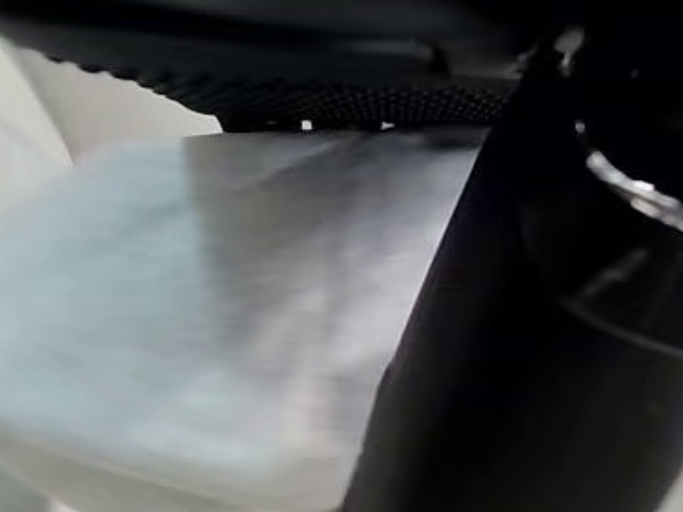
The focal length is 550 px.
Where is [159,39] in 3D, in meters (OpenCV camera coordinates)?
(-0.022, -0.027, 0.069)

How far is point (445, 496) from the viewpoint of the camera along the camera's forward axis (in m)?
0.085

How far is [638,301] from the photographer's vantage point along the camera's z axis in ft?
0.194

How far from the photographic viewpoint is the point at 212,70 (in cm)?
7.7

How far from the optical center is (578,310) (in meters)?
0.063

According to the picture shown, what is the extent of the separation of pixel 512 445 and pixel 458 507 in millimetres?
14

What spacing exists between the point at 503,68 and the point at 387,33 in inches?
0.66

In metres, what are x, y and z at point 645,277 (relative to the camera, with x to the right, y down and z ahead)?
(0.033, 0.002, 0.058)

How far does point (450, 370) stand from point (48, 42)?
0.218ft

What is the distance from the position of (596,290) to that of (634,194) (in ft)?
0.039

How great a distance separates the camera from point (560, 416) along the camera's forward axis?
7.2cm

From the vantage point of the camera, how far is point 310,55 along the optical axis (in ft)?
0.234

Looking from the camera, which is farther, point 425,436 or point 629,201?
point 425,436

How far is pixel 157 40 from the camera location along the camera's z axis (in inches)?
2.74

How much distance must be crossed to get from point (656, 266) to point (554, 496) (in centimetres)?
3.9

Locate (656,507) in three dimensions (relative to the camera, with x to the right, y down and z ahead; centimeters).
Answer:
(5.0, 4.0, 8.5)

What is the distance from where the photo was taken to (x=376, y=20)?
6.3 centimetres

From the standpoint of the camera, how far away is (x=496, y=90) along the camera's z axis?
0.258 feet
